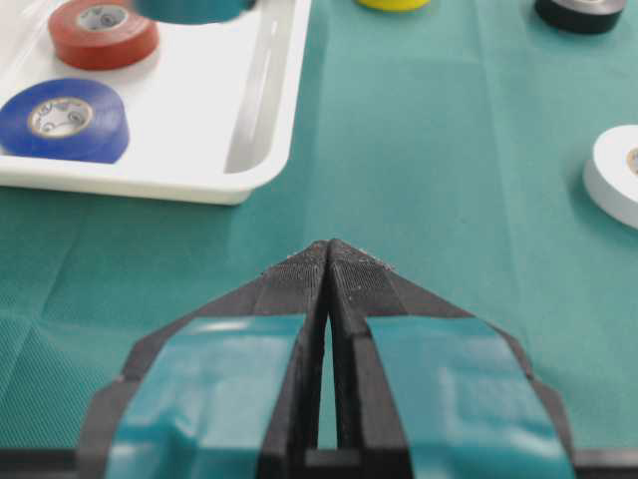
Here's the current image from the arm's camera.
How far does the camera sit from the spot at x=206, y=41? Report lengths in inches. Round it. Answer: 17 in.
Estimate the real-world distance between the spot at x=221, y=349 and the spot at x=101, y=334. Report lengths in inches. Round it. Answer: 8 in.
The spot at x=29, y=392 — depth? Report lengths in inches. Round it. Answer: 10 in.
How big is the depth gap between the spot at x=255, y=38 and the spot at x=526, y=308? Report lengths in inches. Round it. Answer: 5 in.
